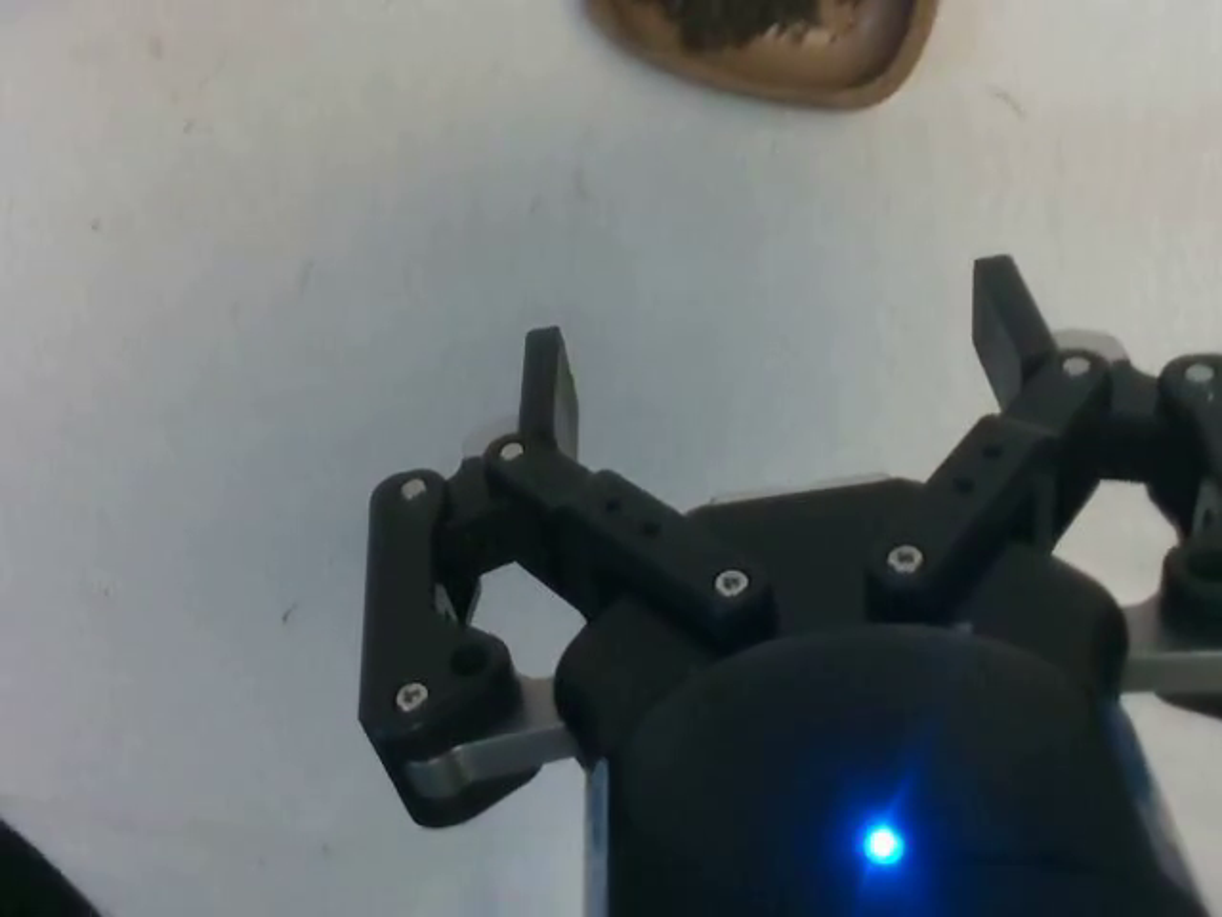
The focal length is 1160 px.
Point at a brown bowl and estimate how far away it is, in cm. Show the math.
Pixel: (846, 58)
Opposite edges: (638, 54), (919, 54)
Apparent size = 919 - 638 = 281 px
Real size ~ 8.1 cm
Distance = focal length * real size / apparent size = 1160 * 8.1 / 281 = 33.4 cm
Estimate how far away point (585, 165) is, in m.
0.374
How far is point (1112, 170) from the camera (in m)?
0.371
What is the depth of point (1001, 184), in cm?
37.5
